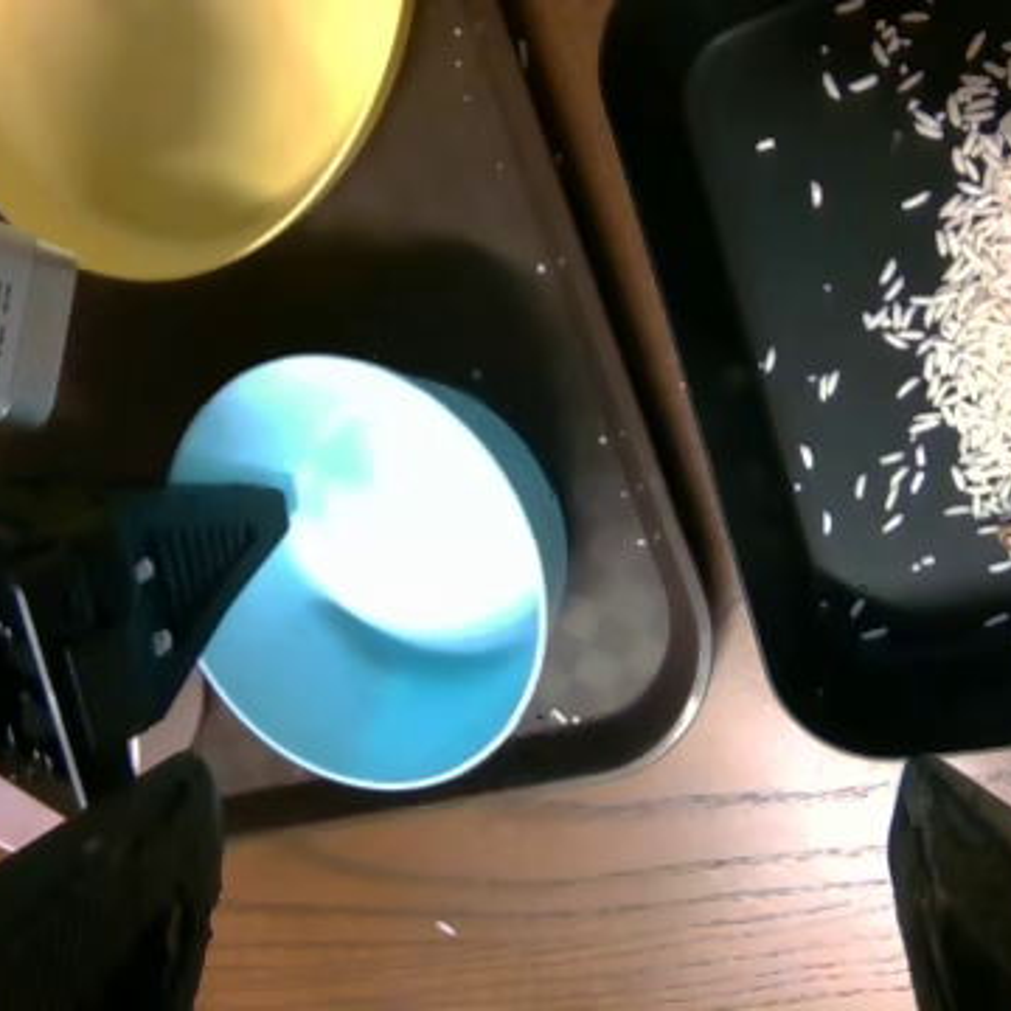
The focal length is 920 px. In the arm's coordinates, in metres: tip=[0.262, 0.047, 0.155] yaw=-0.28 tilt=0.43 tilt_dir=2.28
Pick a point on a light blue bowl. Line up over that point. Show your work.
Light blue bowl: at (391, 608)
Going straight down, the gripper lands at: (750, 543)
Gap right in the image ~ -0.112 m
Gap up in the image ~ -0.035 m
Image right, in the arm's axes = (cos(yaw), sin(yaw)) = (cos(-0.28), sin(-0.28)) = (0.961, -0.276)
Image up, in the arm's axes = (-sin(yaw), cos(yaw)) = (0.276, 0.961)
Move = gap right * image right + gap up * image up = -0.112 * (0.961, -0.276) + (-0.035) * (0.276, 0.961) = (-0.117, -0.003) m
Target = tip + move = (0.262, 0.047) + (-0.117, -0.003) = (0.145, 0.044) m
Length of the move = sqrt((-0.117)**2 + (-0.003)**2) = 0.117 m
Already lined up (within 0.02 m)? 0.117 >= 0.02, so no
